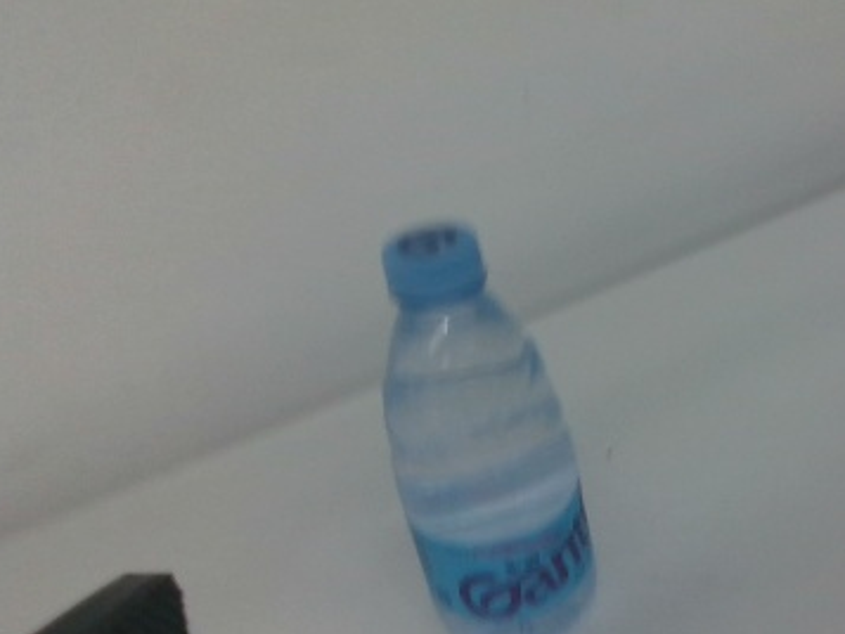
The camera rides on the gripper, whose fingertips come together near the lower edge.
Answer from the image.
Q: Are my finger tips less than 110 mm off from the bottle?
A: Nope
